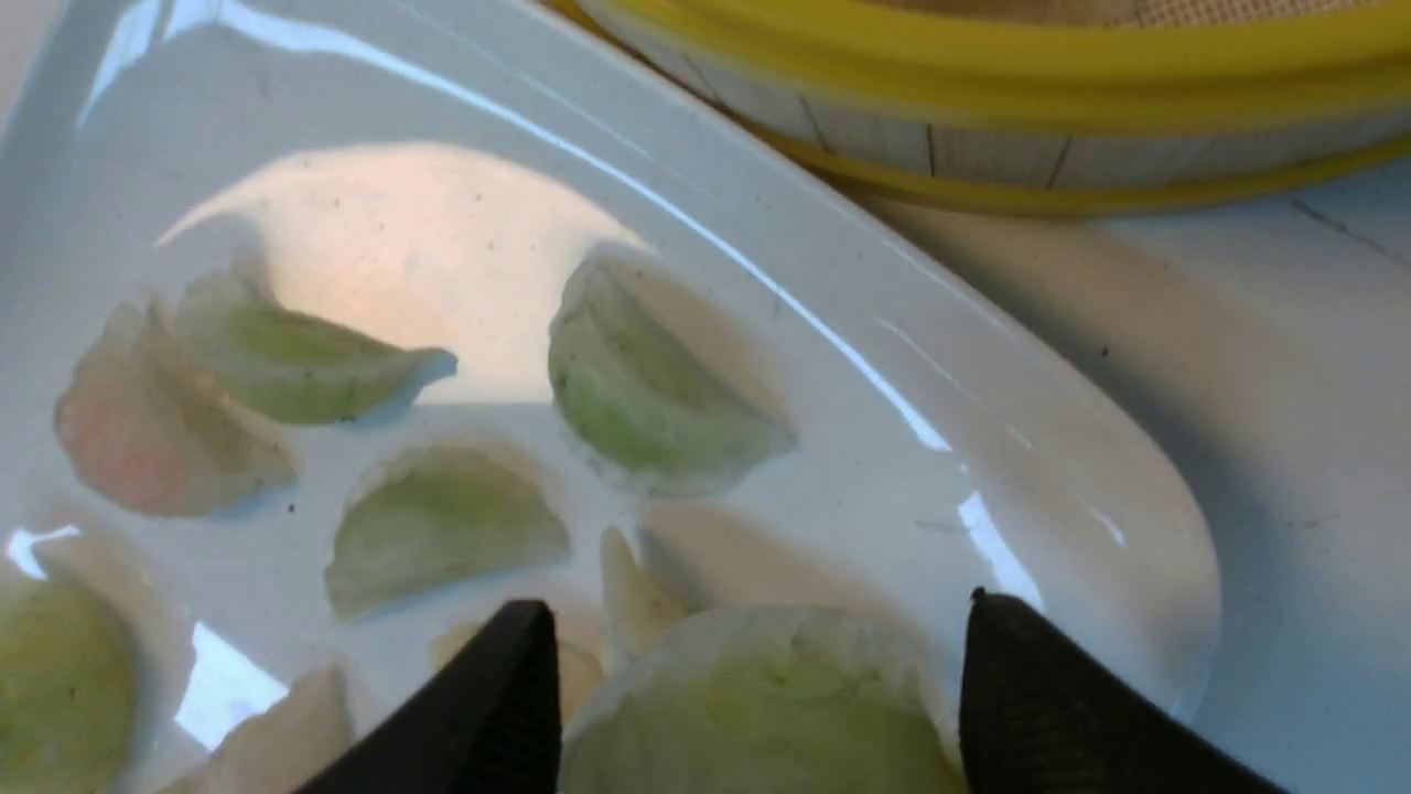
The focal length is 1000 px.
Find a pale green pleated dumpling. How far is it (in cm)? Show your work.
Pixel: (678, 437)
Edge pixels: (554, 322), (732, 485)
Size in pixels = sqrt((732 - 554)**2 + (485 - 322)**2) = 241 px
Real size ~ 4.5 cm
Depth = focal length * real size / size in pixels = 1000 * 4.5 / 241 = 18.7 cm
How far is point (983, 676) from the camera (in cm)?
10.8
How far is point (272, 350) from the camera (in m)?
0.20
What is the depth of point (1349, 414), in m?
0.17
